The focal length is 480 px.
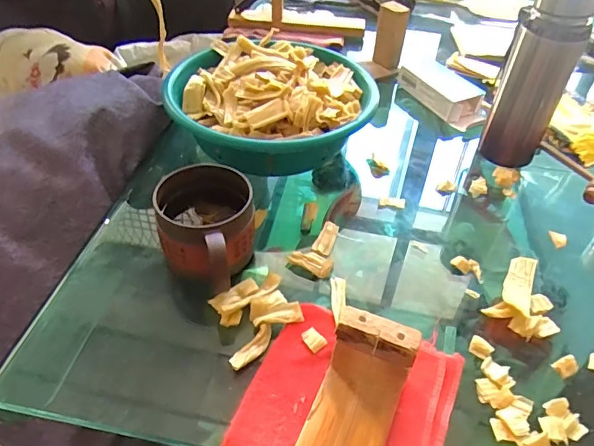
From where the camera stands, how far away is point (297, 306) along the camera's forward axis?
44.4cm

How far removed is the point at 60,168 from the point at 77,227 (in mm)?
74

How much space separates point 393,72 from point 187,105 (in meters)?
0.373

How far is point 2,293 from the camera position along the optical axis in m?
0.552

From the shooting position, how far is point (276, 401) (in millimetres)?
387

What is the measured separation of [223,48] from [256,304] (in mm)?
414

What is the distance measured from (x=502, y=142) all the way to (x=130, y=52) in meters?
0.842

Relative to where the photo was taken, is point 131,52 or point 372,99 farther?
point 131,52

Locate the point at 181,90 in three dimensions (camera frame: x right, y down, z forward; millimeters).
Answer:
(-148, -170, 612)

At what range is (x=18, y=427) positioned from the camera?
0.613 metres

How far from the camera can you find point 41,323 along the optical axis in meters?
0.440

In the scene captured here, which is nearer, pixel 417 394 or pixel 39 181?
pixel 417 394

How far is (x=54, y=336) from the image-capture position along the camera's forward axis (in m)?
0.433

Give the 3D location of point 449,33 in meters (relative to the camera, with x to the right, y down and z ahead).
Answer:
(0.309, -0.384, 0.964)

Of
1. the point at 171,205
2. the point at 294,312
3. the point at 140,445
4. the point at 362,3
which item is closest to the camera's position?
the point at 294,312

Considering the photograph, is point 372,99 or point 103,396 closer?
point 103,396

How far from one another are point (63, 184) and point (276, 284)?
0.989 feet

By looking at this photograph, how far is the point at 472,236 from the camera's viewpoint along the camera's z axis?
2.910 feet

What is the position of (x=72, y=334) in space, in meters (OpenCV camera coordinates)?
(-0.207, 0.102, 0.438)

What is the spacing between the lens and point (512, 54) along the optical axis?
0.577m

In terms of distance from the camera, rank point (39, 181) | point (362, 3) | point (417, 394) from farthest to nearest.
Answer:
1. point (362, 3)
2. point (39, 181)
3. point (417, 394)

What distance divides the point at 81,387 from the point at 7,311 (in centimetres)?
22.6

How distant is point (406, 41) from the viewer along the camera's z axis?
2.945ft
